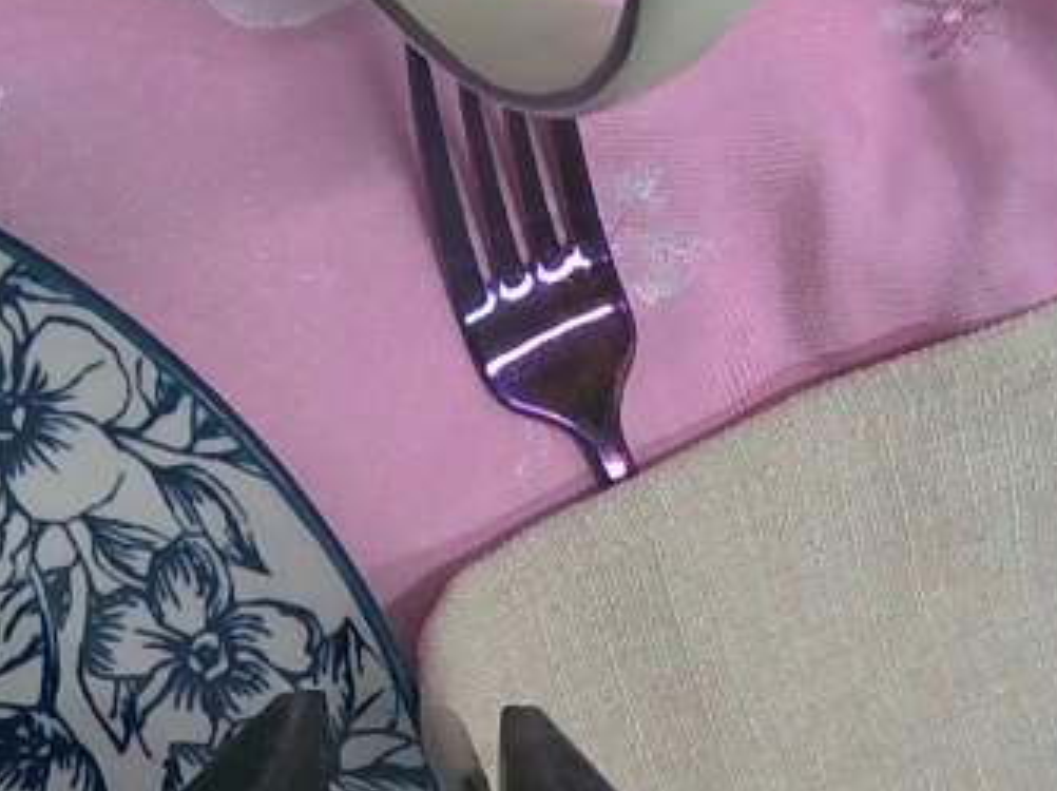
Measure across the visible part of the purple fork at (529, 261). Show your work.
Actual span: about 2.3 cm
Edge pixels: (446, 286), (604, 240)
Apparent span = sqrt((604 - 446)^2 + (286 - 240)^2) = 165 px
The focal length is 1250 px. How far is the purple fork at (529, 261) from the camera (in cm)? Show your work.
Distance = focal length * actual span / apparent span = 1250 * 2.3 / 165 = 17.4 cm
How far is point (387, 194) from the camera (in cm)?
16.0
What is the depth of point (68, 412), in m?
0.14
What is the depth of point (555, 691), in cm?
18.0
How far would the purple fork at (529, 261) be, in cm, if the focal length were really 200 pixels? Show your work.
Distance = focal length * actual span / apparent span = 200 * 2.3 / 165 = 2.8 cm
